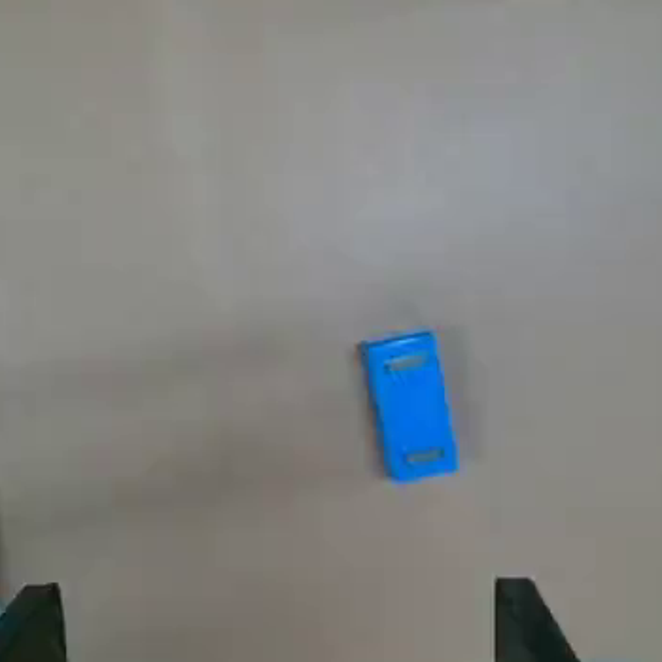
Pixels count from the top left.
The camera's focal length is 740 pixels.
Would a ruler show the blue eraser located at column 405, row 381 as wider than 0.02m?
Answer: yep
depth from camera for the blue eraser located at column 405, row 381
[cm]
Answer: approx. 54.9cm
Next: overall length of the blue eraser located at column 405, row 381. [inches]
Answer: approx. 4.2in
